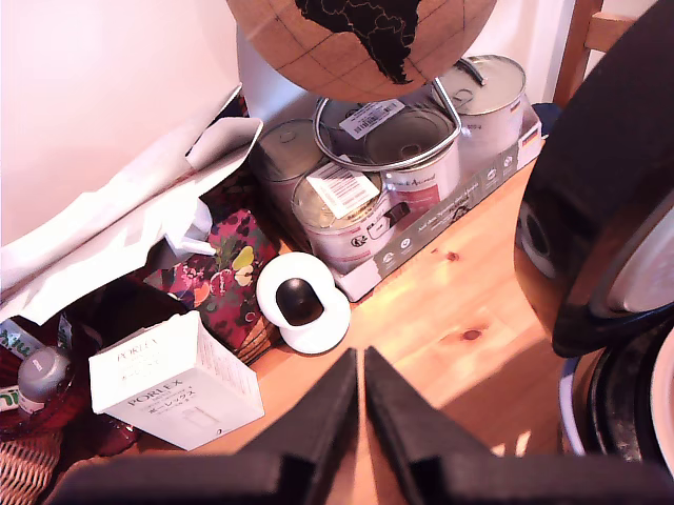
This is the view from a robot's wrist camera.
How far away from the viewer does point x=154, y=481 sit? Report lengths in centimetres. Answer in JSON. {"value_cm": 5.5}
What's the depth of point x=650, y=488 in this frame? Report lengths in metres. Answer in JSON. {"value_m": 0.051}
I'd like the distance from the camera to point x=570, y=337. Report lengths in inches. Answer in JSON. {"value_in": 8.7}
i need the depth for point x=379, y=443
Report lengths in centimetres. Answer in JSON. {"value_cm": 10.2}
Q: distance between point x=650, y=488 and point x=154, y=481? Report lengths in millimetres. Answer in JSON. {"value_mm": 55}
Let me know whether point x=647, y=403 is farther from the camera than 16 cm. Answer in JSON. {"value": true}
